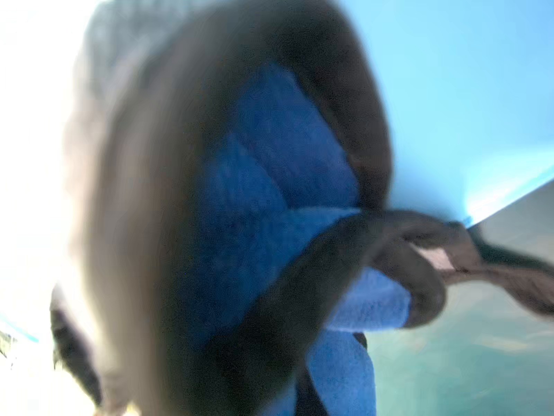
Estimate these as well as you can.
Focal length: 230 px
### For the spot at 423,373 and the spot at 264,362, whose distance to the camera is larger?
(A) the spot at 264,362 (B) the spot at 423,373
(B) the spot at 423,373

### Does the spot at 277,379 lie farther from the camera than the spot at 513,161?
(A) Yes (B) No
(B) No

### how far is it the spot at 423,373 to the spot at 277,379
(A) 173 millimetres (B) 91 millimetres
(A) 173 millimetres

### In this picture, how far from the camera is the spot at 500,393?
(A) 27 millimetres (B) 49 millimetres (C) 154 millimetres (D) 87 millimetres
(C) 154 millimetres

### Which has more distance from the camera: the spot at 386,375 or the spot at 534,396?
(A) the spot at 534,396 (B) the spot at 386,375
(B) the spot at 386,375

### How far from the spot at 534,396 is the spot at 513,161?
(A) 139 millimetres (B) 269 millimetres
(A) 139 millimetres

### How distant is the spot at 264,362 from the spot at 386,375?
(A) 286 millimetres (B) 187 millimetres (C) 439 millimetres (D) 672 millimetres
(B) 187 millimetres

